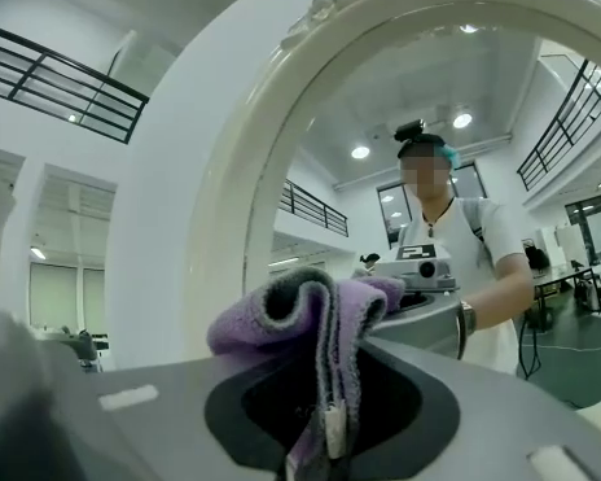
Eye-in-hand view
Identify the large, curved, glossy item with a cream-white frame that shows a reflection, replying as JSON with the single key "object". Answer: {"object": "mirror"}
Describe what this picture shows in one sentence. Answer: A gripper holds a purple and grey cloth in front of a white-framed mirror, which reflects a person in a white top holding the device in a bright room with railed upper levels.
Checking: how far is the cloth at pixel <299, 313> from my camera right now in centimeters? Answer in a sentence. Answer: That's 8.4 cm.
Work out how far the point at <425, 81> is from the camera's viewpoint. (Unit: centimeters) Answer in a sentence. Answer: The camera is 298.0 cm from the point at <425, 81>.
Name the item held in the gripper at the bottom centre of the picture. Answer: a folded purple and grey cloth
